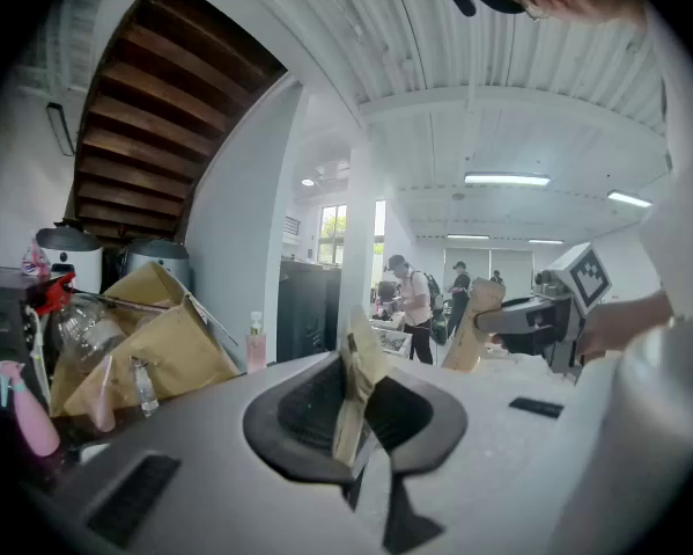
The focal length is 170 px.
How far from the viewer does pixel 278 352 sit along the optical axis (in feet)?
3.832

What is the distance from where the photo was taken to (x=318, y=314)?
1468 mm

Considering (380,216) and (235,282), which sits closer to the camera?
(235,282)

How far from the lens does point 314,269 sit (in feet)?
4.307

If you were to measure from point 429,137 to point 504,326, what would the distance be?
8.068 ft

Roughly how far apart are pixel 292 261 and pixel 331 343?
0.976 metres

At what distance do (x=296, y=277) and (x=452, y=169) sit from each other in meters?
2.781

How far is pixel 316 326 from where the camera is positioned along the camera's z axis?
140.6 cm

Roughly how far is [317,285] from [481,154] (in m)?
2.763

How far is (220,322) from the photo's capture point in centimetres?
116.9

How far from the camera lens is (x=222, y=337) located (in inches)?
45.56

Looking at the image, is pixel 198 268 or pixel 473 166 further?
pixel 473 166

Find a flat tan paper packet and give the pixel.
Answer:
(358, 370)

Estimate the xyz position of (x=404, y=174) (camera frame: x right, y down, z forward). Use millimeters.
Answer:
(985, -1754, 2608)

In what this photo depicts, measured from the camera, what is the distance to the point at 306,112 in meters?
0.962

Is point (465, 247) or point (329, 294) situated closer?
point (329, 294)

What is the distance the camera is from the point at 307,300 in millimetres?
1309

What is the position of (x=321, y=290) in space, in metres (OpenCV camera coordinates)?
(-0.221, 0.111, 1.501)
